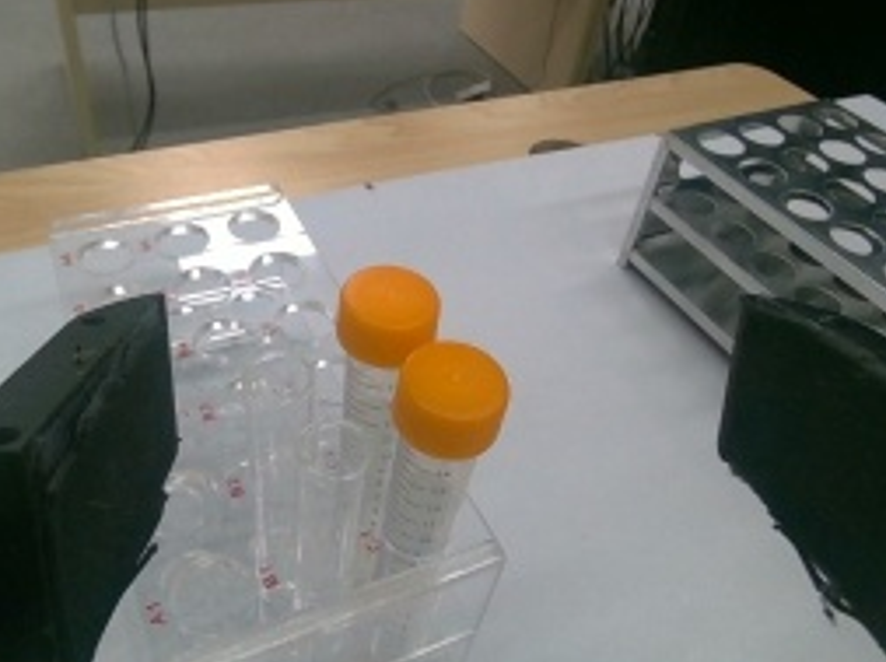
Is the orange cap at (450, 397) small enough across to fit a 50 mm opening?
Yep
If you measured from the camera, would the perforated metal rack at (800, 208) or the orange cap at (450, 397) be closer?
orange cap
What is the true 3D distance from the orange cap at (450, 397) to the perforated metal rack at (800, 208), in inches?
8.6
